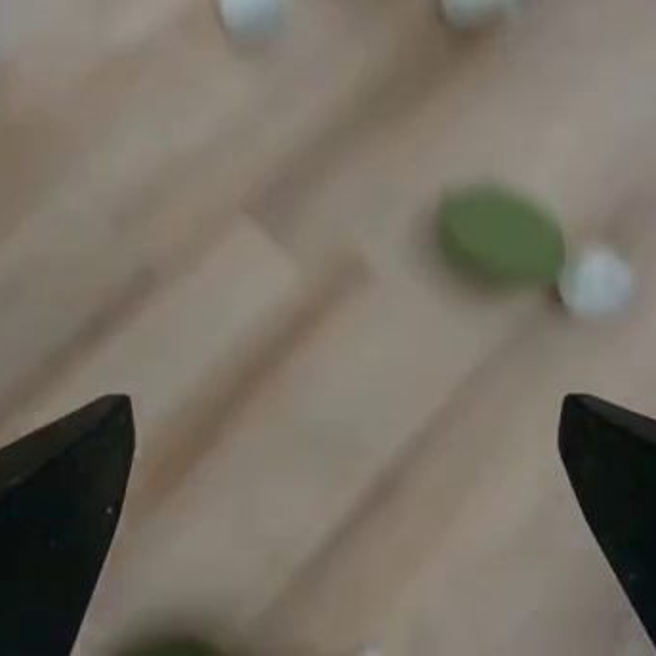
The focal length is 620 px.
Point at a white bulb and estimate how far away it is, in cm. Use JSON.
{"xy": [595, 277], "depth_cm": 29.5}
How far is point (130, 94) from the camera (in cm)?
29.8
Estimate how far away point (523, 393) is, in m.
0.305
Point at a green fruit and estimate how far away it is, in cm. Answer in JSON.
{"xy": [504, 237], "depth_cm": 27.2}
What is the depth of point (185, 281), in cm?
29.1
